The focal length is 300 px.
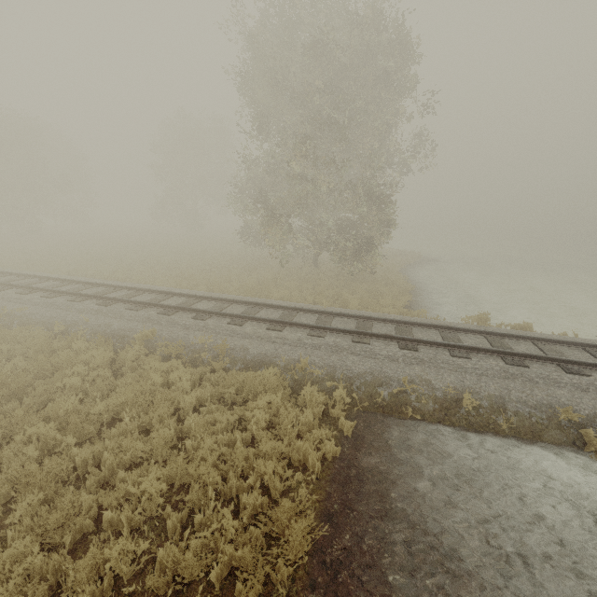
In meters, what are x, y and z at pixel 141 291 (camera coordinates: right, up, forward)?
(-6.96, 0.31, 13.22)

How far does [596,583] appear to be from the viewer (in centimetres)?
404

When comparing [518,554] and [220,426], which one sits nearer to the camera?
[518,554]

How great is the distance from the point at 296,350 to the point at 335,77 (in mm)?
14140

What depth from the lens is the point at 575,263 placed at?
1347 inches

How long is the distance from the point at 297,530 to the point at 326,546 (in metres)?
0.80

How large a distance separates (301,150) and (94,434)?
1337 cm

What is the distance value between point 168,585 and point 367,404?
15.5 ft

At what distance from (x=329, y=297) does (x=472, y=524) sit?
11.5 metres

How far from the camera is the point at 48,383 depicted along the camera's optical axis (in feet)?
23.8

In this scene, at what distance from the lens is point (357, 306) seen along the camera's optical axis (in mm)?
13367

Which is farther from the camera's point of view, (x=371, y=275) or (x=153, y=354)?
(x=371, y=275)

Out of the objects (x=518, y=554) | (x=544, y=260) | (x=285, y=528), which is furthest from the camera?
(x=544, y=260)

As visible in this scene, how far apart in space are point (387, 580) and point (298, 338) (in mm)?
6087

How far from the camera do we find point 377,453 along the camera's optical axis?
592 centimetres

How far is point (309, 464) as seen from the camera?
215 inches

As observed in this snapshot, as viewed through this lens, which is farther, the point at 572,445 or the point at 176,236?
the point at 176,236

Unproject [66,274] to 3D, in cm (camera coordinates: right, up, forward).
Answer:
(-1329, 136, 1711)

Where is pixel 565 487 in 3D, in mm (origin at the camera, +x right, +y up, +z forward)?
(4924, -3480, 5500)

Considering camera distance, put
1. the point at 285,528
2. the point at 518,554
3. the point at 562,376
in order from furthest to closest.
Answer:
the point at 562,376 > the point at 518,554 > the point at 285,528

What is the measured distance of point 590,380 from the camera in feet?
24.8

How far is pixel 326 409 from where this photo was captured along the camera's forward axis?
7133 millimetres
